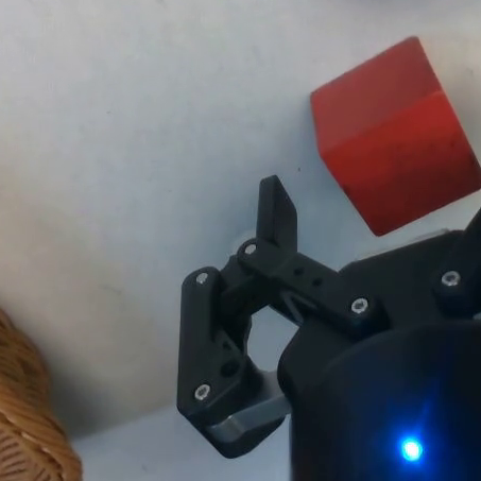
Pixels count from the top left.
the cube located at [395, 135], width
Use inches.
About 1.9 inches
